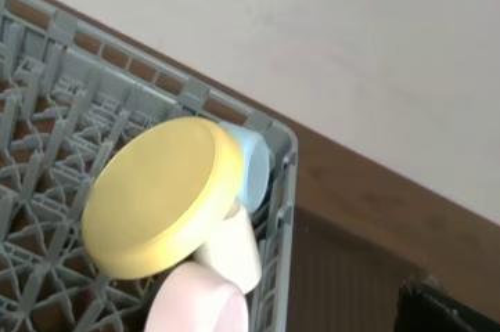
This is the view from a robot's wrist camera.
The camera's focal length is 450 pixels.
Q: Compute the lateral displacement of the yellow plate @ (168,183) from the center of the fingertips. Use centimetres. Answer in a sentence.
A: The side-to-side move that centers the gripper on the yellow plate @ (168,183) is 2.1 centimetres left.
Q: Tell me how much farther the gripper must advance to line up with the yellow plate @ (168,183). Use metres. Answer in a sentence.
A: For the fingertips to be even with the yellow plate @ (168,183), the arm must advance 0.286 metres.
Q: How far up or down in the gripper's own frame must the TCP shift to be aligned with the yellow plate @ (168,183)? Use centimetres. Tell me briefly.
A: You'd move 13.6 centimetres down.
